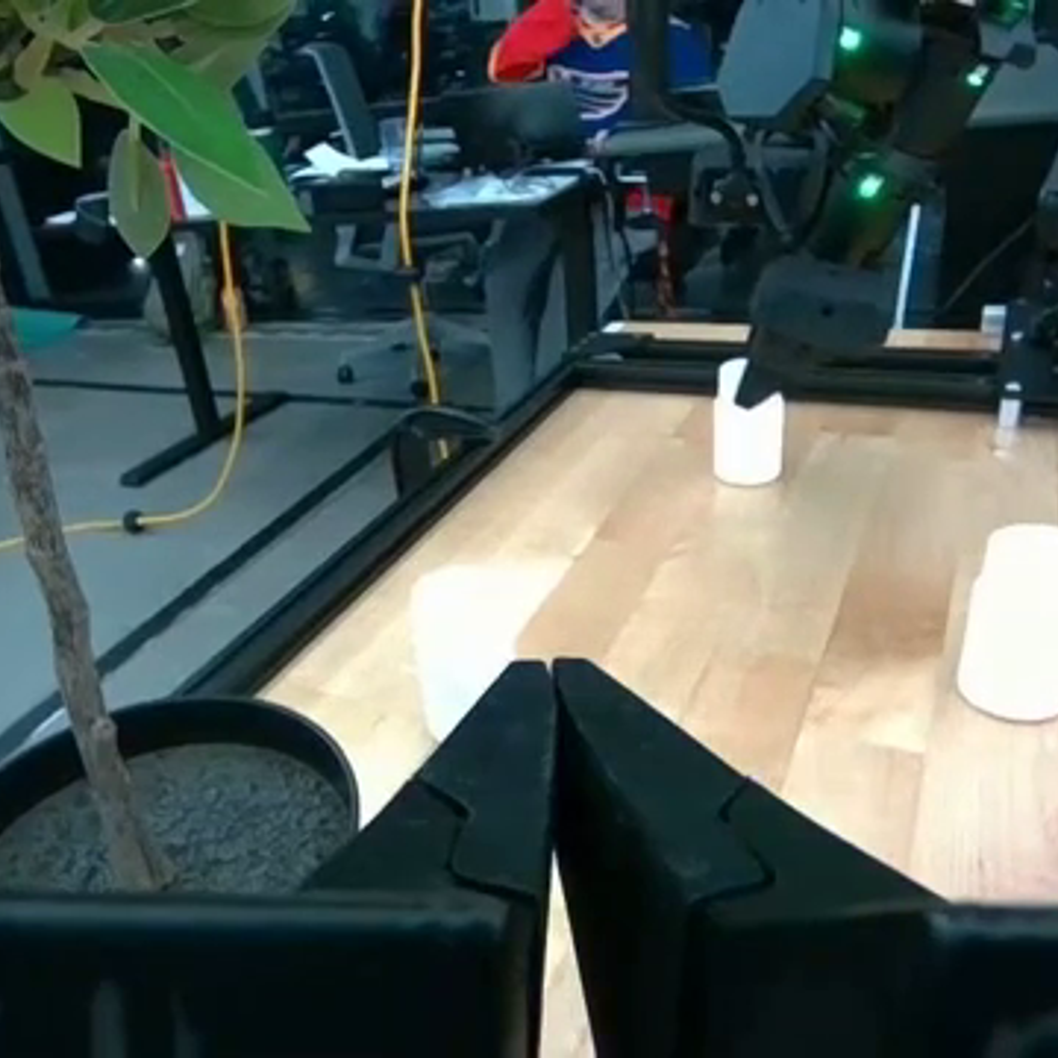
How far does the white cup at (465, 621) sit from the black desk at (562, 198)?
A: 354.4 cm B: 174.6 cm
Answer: B
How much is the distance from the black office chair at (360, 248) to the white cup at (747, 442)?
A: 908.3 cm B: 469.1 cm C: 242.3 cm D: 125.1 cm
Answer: C
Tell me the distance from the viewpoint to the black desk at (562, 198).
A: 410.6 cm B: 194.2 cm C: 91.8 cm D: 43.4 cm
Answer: B
